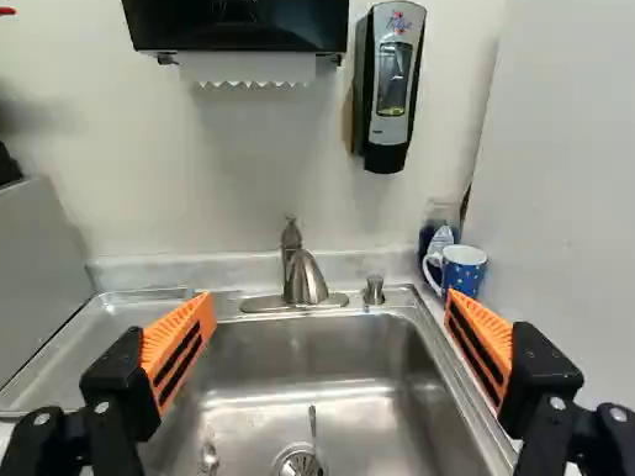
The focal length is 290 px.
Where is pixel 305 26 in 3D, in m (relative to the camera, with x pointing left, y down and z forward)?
(0.017, -0.286, 0.393)

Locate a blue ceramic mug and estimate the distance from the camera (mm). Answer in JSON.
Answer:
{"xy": [464, 270], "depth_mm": 610}

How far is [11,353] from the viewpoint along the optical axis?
51.1 cm

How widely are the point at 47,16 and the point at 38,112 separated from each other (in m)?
0.183

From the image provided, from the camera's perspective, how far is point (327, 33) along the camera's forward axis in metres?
0.400

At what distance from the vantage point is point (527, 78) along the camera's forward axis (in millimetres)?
484

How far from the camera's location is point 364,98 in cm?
55.8

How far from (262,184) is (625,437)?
68.3cm

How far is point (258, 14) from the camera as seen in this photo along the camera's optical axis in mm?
381

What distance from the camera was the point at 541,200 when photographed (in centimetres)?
46.6

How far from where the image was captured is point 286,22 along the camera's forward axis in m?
0.388

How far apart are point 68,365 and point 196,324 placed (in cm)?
60.2

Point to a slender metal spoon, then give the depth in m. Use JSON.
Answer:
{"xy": [212, 472], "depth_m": 0.589}

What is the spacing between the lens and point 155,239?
0.745m

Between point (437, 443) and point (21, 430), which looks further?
point (437, 443)

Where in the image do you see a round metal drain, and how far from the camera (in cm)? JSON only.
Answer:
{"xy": [297, 475], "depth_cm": 58.9}

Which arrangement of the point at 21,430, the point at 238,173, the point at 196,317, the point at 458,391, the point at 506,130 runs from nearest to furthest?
the point at 21,430 → the point at 196,317 → the point at 458,391 → the point at 506,130 → the point at 238,173

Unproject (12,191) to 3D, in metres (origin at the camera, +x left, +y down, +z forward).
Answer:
(0.529, -0.080, 0.518)

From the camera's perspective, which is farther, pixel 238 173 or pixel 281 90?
pixel 238 173

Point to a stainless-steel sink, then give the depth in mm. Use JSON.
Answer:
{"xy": [397, 411], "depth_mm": 672}

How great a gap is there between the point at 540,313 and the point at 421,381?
0.264 meters
